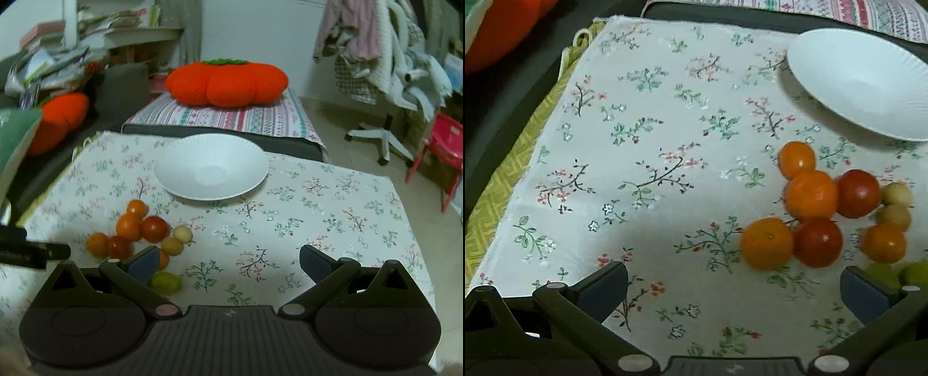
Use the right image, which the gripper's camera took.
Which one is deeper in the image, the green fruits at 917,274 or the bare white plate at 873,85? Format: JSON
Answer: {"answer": "bare white plate"}
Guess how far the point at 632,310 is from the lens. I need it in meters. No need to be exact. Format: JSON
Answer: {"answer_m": 0.22}
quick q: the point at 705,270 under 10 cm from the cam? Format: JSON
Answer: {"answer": false}
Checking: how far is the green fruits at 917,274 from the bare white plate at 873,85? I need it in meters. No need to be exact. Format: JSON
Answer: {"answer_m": 0.26}
